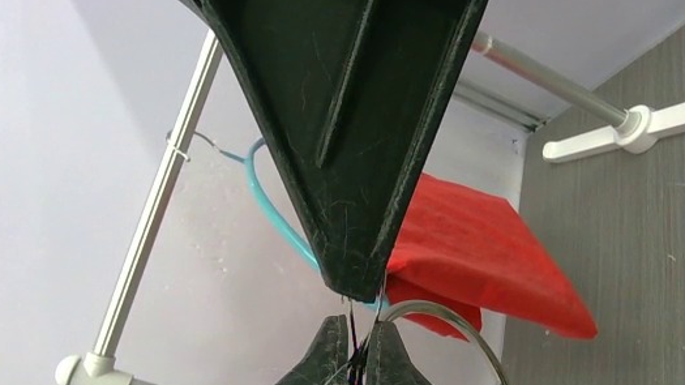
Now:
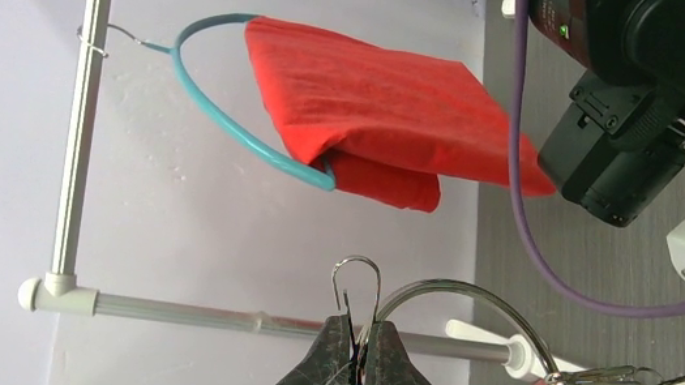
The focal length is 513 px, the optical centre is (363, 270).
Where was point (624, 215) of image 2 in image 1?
moved
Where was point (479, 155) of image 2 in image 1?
[525, 295]
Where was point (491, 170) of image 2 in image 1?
[534, 309]
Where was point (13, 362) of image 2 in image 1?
out of view
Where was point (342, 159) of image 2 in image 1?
[397, 285]
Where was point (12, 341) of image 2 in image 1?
out of view
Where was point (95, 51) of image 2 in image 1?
[179, 154]
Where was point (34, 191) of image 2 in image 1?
[83, 264]
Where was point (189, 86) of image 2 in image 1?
[261, 197]
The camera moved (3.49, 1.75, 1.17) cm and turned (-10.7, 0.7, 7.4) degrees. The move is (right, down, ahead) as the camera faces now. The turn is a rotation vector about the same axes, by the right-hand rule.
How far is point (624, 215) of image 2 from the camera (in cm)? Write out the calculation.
Same point in image 1: it moved, so can't triangulate
Depth: about 29.7 cm
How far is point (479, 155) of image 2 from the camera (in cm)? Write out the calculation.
Same point in image 1: (525, 295)
Lens distortion: small
Corrected for the turn = (525, 295) rotated by (10.7, -0.7, -7.4) degrees = (516, 178)
Shift in x = 516 - 479 = 37 px
Pixels from centre = 516 - 363 = 153 px
Depth = (focal length * move right - pixels from centre * move ahead) / shift = (513 * 3.49 - 153 * 1.17) / 37 = (1790.37 - 179.01) / 37 = 1611.36 / 37 = 43.6 cm
